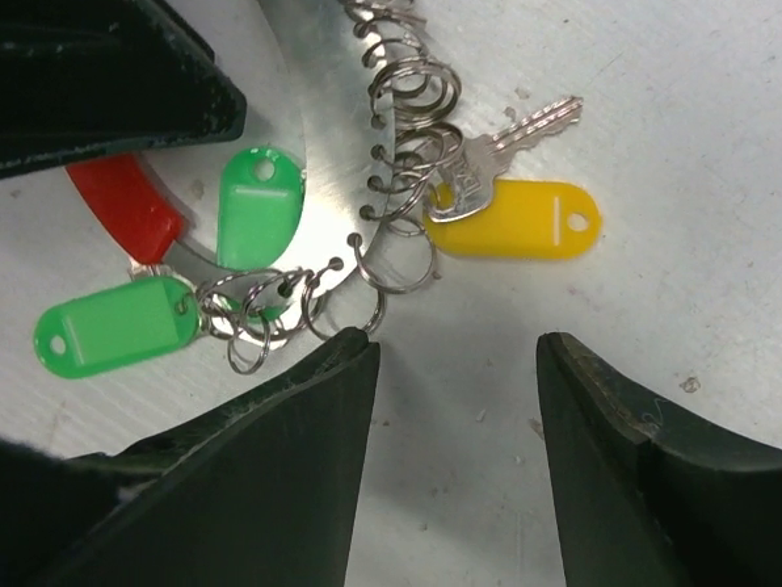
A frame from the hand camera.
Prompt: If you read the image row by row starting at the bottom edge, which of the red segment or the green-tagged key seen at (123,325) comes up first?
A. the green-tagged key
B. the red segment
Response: A

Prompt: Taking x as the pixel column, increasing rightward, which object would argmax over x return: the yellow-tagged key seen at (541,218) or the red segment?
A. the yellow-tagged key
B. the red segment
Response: A

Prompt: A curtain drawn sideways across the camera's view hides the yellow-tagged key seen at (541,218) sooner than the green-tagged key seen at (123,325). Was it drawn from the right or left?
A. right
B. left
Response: A

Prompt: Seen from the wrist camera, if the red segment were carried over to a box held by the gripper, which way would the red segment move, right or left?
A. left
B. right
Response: B

